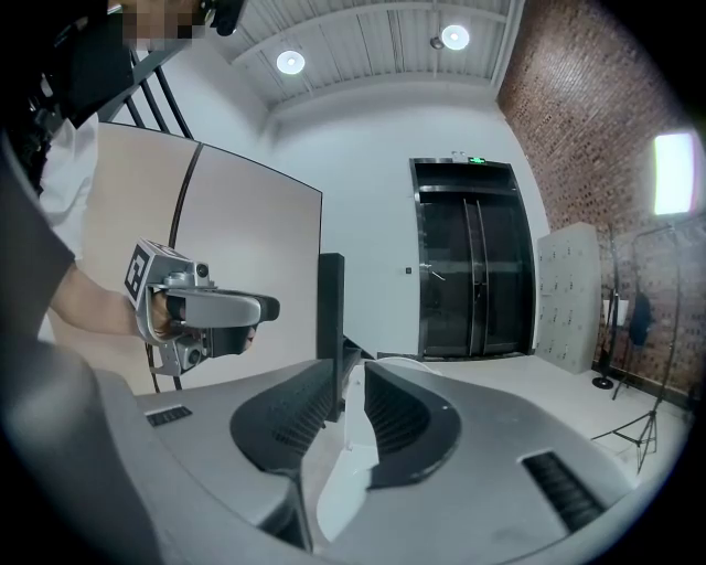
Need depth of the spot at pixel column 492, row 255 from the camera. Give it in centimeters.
Approximately 210 cm
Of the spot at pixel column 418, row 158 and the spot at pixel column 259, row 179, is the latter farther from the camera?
No
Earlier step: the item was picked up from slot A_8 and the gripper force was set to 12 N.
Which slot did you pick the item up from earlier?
Slot A_8
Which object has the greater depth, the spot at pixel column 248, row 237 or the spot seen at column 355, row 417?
The spot at pixel column 248, row 237
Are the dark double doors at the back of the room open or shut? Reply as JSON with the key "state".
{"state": "shut"}
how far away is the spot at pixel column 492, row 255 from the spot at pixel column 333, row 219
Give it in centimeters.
Approximately 264 cm
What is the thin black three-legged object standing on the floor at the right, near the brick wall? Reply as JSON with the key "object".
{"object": "tripod stand"}
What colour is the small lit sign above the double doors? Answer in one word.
Green
